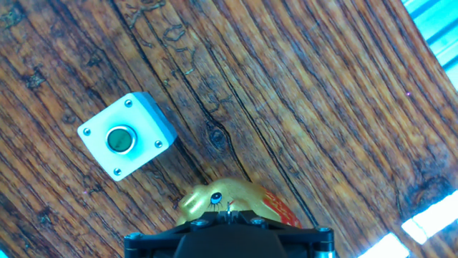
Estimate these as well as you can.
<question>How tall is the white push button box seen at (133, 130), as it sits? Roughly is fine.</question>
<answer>approximately 3 inches</answer>
